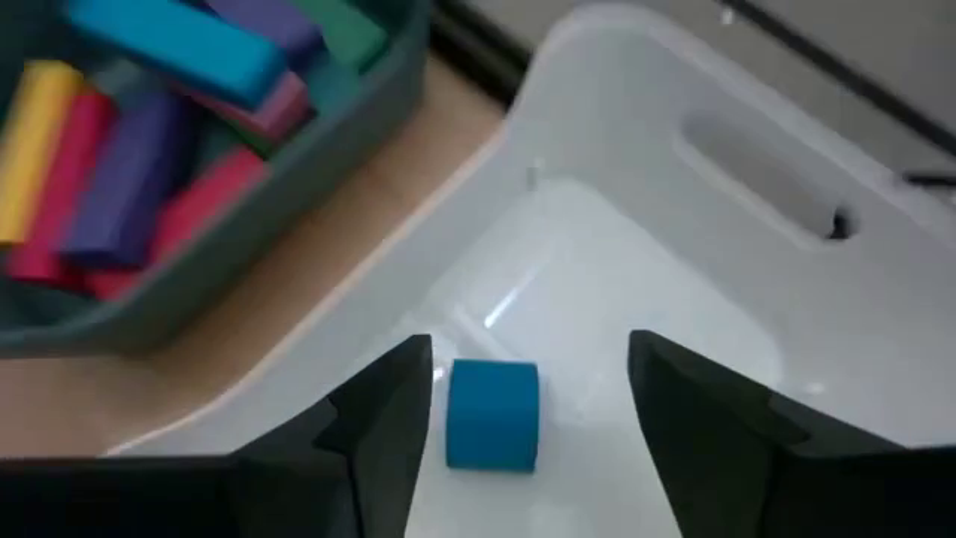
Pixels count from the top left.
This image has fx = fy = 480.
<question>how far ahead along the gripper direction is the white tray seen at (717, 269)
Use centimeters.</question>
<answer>Along the tool axis, the white tray seen at (717, 269) sits beyond the tool tip by 6.9 cm.</answer>
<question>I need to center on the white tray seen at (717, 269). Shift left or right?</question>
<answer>For alignment with the white tray seen at (717, 269), the direction of travel is right.</answer>
